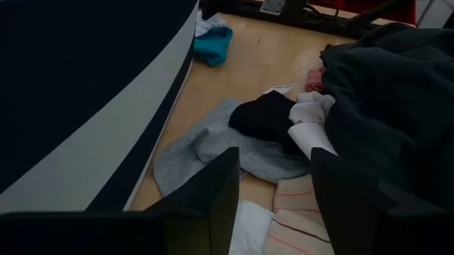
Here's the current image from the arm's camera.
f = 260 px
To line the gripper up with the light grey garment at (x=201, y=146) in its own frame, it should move 0.073 meters to the left and 0.080 meters down.
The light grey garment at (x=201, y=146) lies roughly 0.203 meters from the fingertips.
